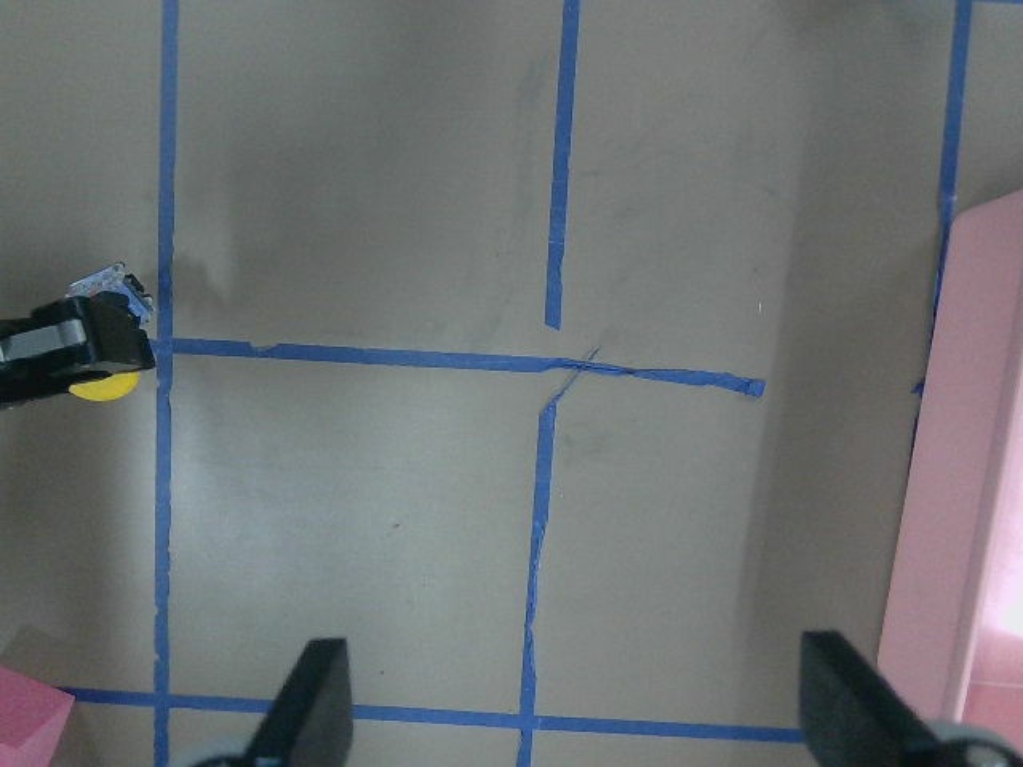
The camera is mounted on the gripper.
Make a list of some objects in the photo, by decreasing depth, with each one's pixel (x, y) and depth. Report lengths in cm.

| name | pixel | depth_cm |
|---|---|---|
| pink box | [34, 715] | 47.1 |
| pink box | [951, 639] | 40.0 |
| yellow round object | [112, 387] | 37.4 |

